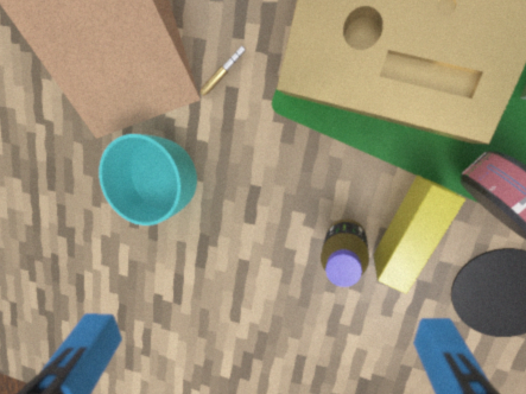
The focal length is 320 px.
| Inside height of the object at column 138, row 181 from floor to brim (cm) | 4.6 |
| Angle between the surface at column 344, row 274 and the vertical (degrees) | 90 |
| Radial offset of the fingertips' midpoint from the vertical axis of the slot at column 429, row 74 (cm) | 14.0 |
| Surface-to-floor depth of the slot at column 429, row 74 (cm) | 1.1 |
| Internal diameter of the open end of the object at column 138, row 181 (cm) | 9.3 |
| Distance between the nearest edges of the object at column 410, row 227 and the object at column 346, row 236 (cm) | 1.2 |
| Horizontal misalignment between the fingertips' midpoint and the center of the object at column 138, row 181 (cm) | 20.4 |
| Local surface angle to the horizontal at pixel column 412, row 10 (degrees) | 0 |
